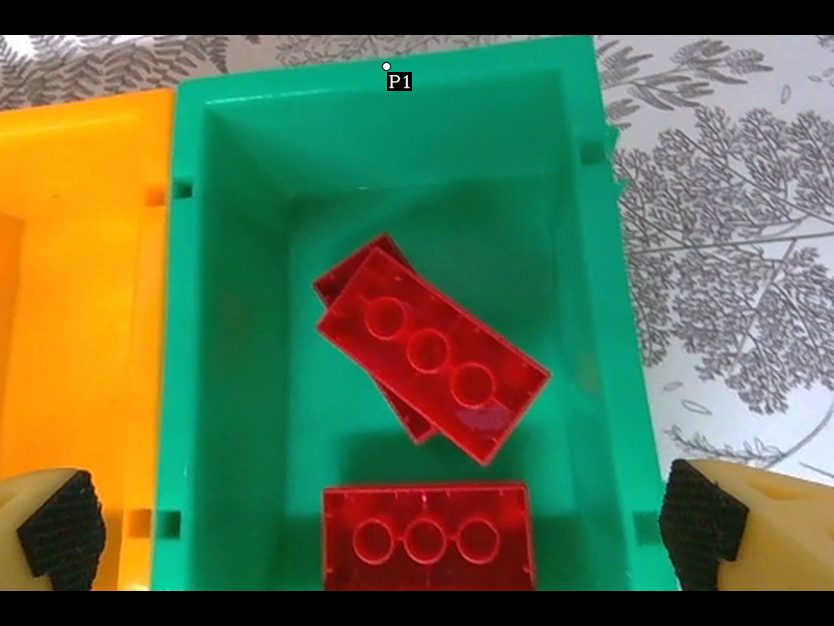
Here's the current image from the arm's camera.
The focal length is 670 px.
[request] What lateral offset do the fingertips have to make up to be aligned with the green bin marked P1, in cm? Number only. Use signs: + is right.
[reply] 0.3
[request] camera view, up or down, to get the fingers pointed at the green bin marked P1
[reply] up
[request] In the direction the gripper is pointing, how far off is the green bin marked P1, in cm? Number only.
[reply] 12.1
